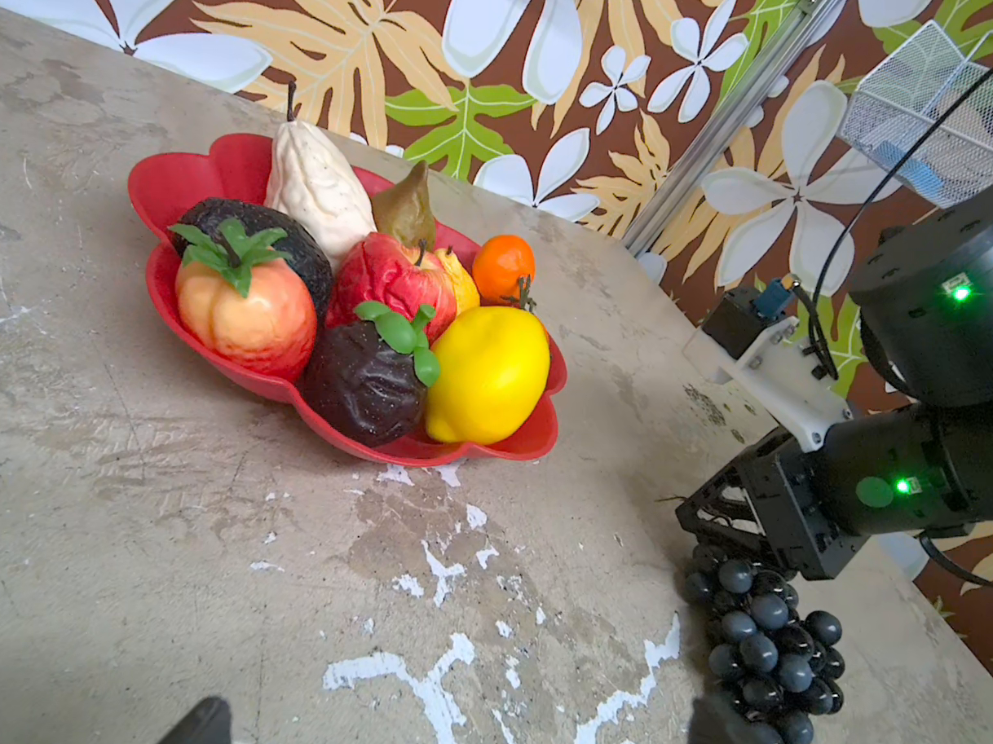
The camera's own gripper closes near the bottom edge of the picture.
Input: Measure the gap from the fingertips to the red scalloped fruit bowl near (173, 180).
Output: 28.9 cm
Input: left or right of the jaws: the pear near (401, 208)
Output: left
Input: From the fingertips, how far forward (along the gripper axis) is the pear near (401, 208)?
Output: 31.7 cm
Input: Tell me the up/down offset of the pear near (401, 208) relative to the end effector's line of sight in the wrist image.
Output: 4.3 cm up
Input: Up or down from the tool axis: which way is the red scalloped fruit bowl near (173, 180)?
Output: up
